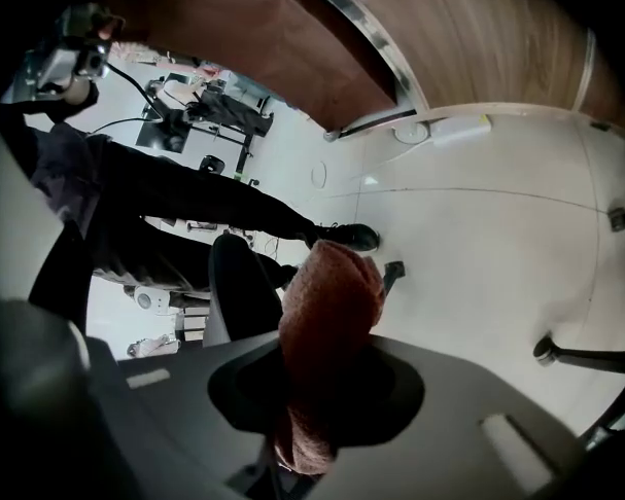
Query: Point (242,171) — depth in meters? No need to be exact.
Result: 3.1m
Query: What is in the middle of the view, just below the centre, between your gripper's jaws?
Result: A reddish-brown cloth
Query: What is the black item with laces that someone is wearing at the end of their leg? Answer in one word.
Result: Shoe
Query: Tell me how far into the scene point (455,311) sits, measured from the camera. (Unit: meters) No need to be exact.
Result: 0.3m
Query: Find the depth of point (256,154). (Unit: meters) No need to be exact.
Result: 2.4m
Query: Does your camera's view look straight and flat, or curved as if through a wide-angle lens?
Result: Curved, like a fisheye lens
